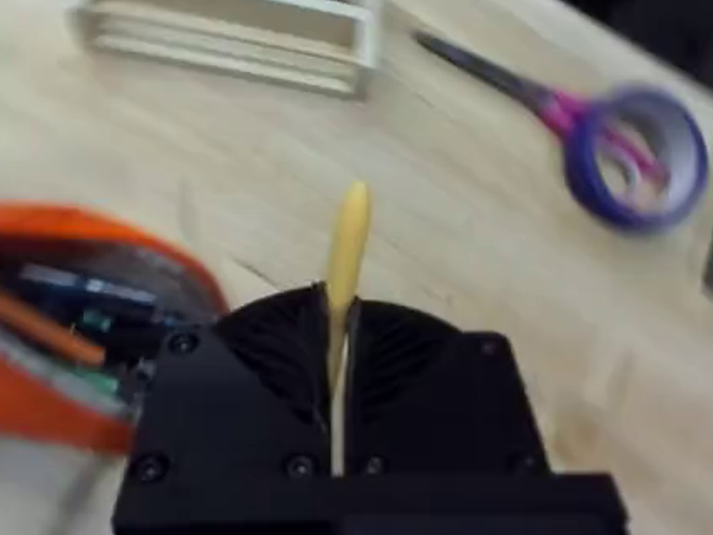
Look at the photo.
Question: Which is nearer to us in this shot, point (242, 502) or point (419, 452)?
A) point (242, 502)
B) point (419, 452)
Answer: A

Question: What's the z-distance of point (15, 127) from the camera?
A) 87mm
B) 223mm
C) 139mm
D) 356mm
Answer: D

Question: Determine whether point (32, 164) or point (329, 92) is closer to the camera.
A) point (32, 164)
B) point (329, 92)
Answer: A

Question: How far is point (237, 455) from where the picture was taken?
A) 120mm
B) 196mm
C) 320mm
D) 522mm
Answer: A

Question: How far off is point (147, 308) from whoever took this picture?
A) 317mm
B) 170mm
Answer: A

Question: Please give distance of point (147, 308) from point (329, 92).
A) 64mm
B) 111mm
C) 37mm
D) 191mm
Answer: D

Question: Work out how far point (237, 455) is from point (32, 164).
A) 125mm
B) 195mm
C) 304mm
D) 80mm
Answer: C

